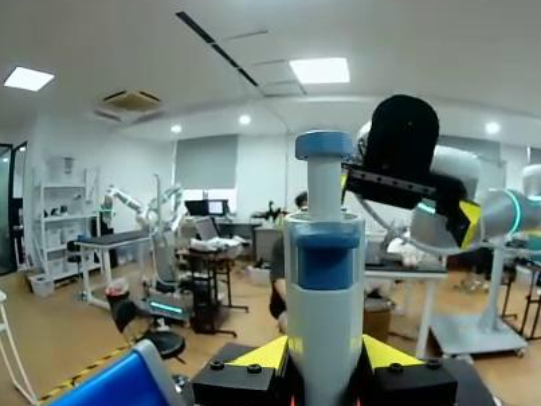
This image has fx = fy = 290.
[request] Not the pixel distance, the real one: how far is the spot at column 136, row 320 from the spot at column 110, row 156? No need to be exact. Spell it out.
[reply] Three hundred forty centimetres
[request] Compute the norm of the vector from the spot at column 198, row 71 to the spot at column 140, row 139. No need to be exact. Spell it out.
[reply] Three hundred eleven centimetres
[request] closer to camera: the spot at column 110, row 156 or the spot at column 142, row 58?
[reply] The spot at column 142, row 58
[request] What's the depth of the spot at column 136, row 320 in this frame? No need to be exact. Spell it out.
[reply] Two hundred forty-eight centimetres
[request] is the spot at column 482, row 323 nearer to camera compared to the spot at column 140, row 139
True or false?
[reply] True
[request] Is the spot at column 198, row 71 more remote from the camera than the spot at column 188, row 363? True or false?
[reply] True
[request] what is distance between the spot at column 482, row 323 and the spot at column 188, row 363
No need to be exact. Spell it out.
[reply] Two hundred forty-four centimetres
